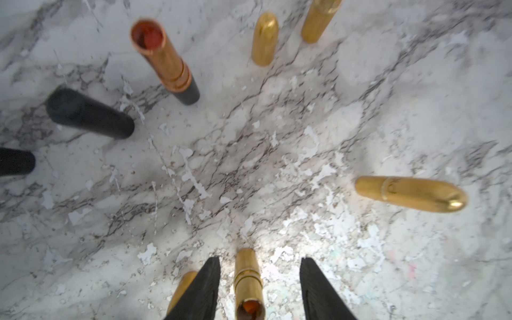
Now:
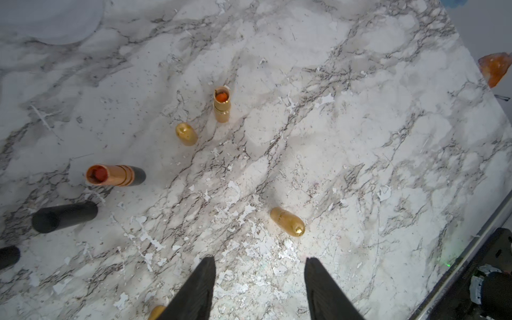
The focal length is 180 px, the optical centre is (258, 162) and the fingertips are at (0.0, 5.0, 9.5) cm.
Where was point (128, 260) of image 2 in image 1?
[163, 203]
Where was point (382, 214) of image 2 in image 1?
[510, 220]
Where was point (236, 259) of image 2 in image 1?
[300, 235]
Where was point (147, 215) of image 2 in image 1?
[195, 148]
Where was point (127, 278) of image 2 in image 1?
[159, 225]
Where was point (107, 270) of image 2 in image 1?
[135, 208]
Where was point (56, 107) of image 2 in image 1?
out of view
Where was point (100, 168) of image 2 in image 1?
[153, 32]
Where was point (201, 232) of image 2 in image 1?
[260, 187]
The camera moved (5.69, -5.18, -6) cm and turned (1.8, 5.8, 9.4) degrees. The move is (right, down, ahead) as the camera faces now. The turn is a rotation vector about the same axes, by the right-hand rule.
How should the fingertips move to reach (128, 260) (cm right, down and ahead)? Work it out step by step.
In image 1: (163, 203)
Lens distortion: small, but non-square pixels can throw off triangulation
Estimated depth ≈ 19.5 cm
Right of the camera ≈ -14.1 cm
Down from the camera ≈ 10.0 cm
Offset = (right, down, depth) - fingertips = (-14.1, 10.0, 19.5) - (0.0, 5.0, 9.5) = (-14.1, 5.0, 10.0) cm
Would closing now pinch that exact spot? no
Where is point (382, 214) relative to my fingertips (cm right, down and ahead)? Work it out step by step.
In image 1: (510, 220)
Lens distortion: small
Without the rotation = (510, 220) rotated by (-1.8, -5.8, -9.4) degrees = (469, 183)
Shift in x = 469 - 382 = 87 px
Pixels from centre = 469 - 258 = 211 px
Depth = (focal length * move right - pixels from centre * move ahead) / shift = (180 * 5.69 - 211 * (-6)) / 87 = (1024.2 - (-1266)) / 87 = 2290.2 / 87 = 26.3 cm
Right of the camera ≈ 18.2 cm
Down from the camera ≈ 7.1 cm
Offset = (right, down, depth) - fingertips = (18.2, 7.1, 26.3) - (0.0, 5.0, 9.5) = (18.2, 2.1, 16.8) cm
Would closing now pinch that exact spot? no
